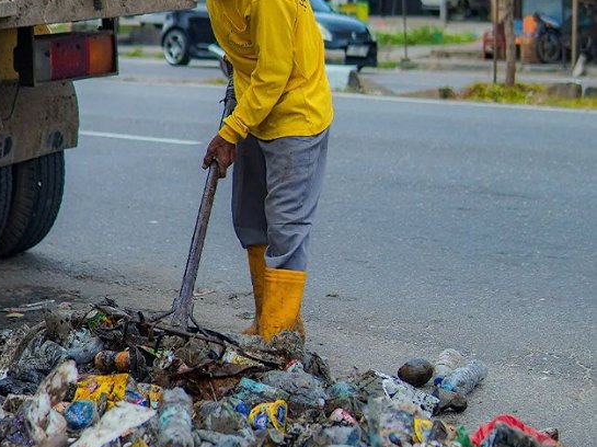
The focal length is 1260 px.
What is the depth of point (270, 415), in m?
3.508
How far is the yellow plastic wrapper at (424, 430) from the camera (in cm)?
339.8
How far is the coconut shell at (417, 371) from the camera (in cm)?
431.6
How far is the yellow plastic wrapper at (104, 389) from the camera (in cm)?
362.1
